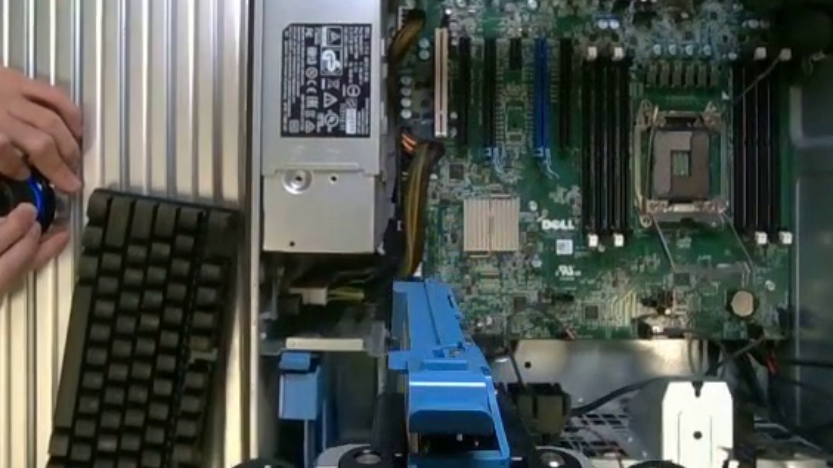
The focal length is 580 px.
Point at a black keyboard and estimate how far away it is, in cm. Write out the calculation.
Position in the image: (145, 344)
Edge pixels: (64, 360), (213, 384)
Span in pixels = √((213 - 64)² + (384 - 360)²) = 151 px
Actual span ≈ 12.1 cm
Depth = focal length × actual span / span in pixels = 580 × 12.1 / 151 = 46.5 cm
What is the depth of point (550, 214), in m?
0.47
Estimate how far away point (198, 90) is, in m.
0.49
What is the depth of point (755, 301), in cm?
47.2
